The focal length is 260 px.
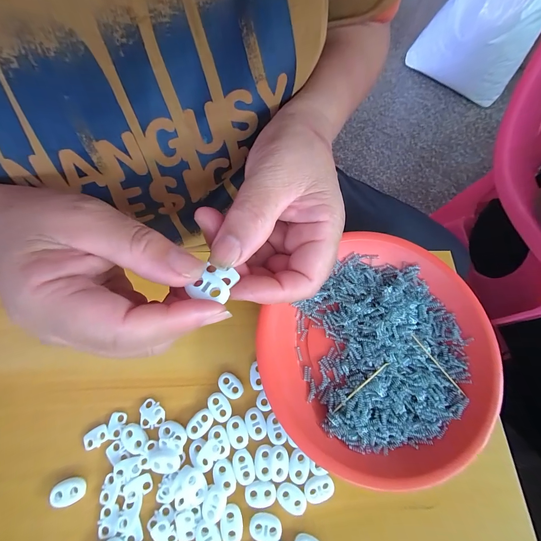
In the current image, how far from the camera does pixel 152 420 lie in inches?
7.99

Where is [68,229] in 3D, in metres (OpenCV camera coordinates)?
(-0.086, -0.017, 0.112)

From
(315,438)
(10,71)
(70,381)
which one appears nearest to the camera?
(10,71)

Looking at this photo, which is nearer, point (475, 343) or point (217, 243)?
point (217, 243)

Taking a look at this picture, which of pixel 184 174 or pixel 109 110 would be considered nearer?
pixel 109 110

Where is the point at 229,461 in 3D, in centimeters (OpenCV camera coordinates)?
(-3.1, 14.3, 19.7)

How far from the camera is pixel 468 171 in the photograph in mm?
1037

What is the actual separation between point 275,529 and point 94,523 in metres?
0.12

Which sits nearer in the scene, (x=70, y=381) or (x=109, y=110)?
(x=109, y=110)

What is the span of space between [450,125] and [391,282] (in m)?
1.29

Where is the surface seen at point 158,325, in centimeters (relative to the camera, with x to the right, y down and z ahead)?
(-4.4, 2.2, 10.4)

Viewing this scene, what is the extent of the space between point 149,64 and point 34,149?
0.261 feet

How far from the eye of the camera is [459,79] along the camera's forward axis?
1.11 m

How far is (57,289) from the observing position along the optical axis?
9.9 cm

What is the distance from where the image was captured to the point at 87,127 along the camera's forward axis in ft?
0.47

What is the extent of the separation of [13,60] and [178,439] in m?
0.24

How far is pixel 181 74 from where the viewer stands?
0.505 feet

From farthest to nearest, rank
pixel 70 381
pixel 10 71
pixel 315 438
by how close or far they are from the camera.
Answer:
1. pixel 70 381
2. pixel 315 438
3. pixel 10 71

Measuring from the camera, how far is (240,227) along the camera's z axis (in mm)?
127

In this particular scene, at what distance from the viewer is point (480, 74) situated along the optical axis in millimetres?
1074

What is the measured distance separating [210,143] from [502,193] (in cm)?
44.7

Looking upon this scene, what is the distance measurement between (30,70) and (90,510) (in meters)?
0.27

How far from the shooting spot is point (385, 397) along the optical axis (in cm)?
21.0
